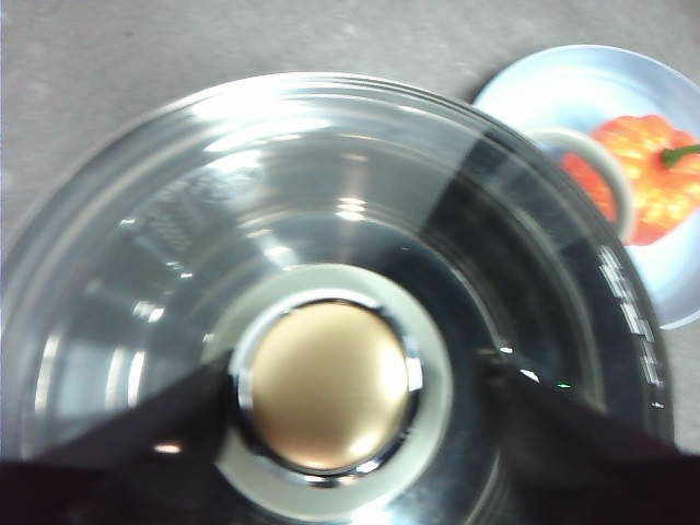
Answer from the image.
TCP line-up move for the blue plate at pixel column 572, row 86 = Right by 15.7 cm, then up by 6.5 cm.
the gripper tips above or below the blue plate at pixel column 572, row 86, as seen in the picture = Below.
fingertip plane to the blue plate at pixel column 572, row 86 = 27.4 cm.
